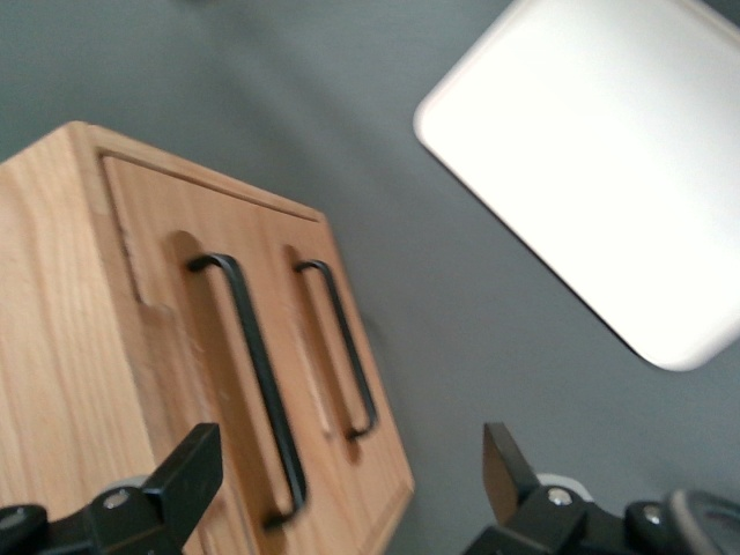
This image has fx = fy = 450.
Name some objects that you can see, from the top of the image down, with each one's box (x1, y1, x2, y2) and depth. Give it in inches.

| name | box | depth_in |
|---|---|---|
| white rectangular tray | [415, 0, 740, 370] | 17.4 |
| wooden cabinet | [0, 123, 413, 555] | 9.2 |

